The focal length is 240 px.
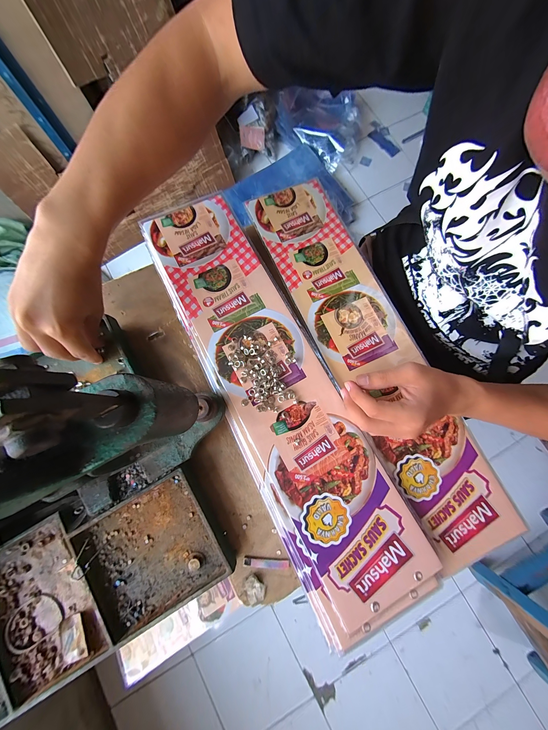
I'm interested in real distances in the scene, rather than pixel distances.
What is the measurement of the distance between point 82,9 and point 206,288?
1089mm

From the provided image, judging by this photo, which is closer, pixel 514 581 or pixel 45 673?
pixel 45 673

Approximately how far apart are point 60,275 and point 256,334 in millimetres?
208

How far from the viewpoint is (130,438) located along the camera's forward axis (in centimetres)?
12.3

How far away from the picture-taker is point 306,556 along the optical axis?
275mm

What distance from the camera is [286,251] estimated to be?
0.371m

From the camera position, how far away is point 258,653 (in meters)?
0.980

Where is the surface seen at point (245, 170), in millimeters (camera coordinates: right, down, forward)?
(-154, -1052, 1300)

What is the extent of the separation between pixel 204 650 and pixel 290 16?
1.649 metres

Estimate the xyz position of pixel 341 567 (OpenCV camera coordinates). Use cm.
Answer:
(7.6, 22.8, 27.2)

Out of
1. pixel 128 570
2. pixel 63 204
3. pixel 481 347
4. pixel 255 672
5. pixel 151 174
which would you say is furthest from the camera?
pixel 255 672

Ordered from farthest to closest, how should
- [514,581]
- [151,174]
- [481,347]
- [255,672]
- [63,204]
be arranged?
[255,672] > [514,581] > [481,347] > [151,174] > [63,204]

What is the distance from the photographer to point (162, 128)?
226 mm

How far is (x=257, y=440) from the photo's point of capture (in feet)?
0.977

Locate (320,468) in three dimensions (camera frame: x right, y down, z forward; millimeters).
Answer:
(57, 127, 294)

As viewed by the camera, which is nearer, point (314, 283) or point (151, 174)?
point (151, 174)

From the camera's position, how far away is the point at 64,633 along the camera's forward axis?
26.9cm

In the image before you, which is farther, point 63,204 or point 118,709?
point 118,709

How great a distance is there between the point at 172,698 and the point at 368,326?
149.9 cm

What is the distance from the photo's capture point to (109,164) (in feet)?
0.727

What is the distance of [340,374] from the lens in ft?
1.086

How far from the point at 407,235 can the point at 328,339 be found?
23.9 cm

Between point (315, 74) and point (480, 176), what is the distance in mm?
171
